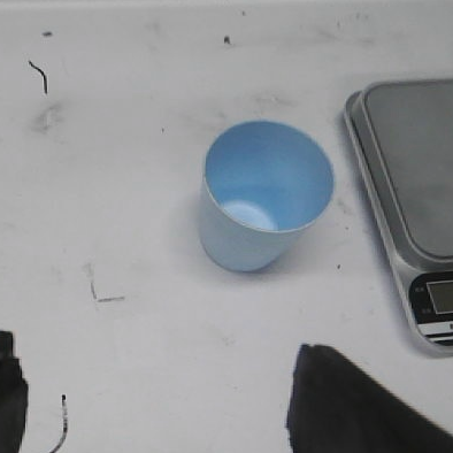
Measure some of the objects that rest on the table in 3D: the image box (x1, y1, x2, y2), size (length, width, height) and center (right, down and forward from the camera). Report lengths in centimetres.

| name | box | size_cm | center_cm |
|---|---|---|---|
| blue plastic cup | [199, 121, 333, 271] | [7.6, 7.3, 7.8] | [1.8, -1.2, 36.0] |

